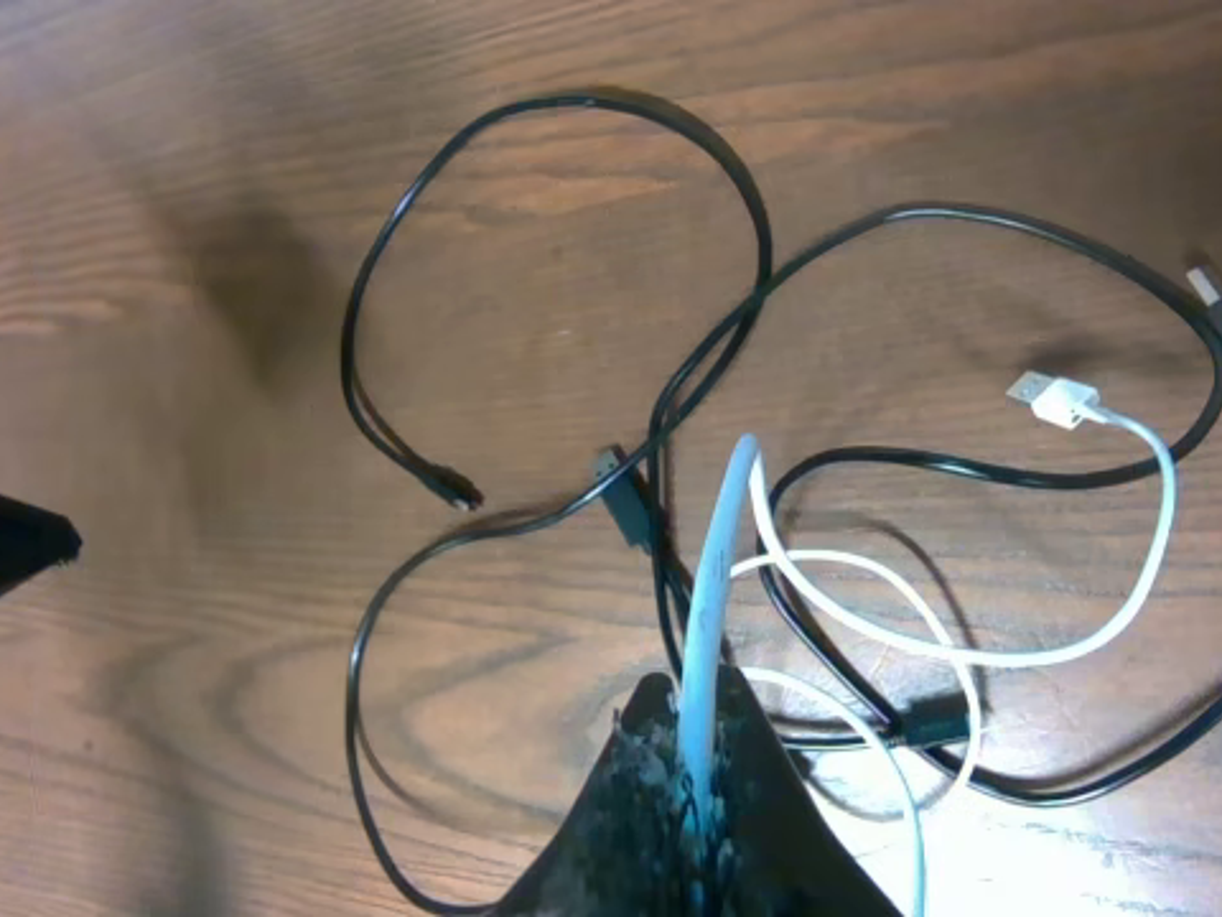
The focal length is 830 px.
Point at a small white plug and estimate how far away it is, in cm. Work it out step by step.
Pixel: (1062, 398)
Edge pixels: (1014, 386), (1096, 413)
Apparent span = sqrt((1096 - 1014)**2 + (413 - 386)**2) = 86 px
Physical span ~ 2.7 cm
Depth = focal length * physical span / apparent span = 830 * 2.7 / 86 = 26.1 cm
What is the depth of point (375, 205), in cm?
39.6
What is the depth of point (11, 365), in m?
0.509
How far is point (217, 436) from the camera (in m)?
0.431
